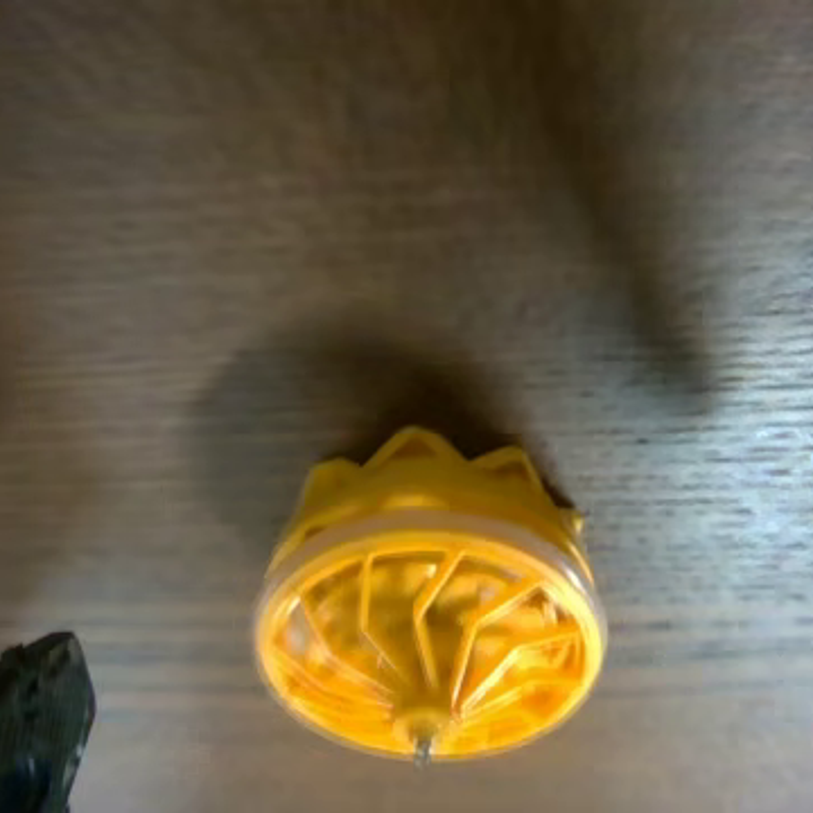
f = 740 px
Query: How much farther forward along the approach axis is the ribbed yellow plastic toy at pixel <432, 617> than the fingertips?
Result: About 0.8 centimetres, forward only.
